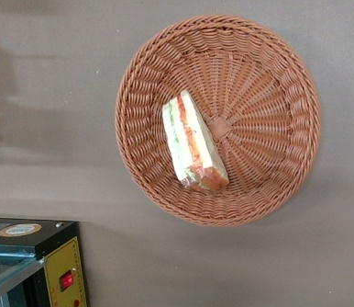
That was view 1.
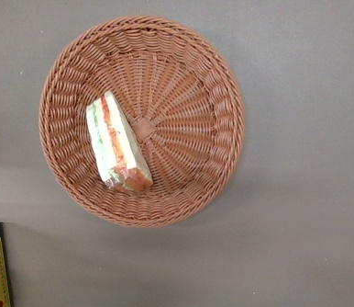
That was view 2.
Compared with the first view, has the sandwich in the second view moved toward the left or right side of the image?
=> left
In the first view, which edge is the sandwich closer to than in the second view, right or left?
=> right
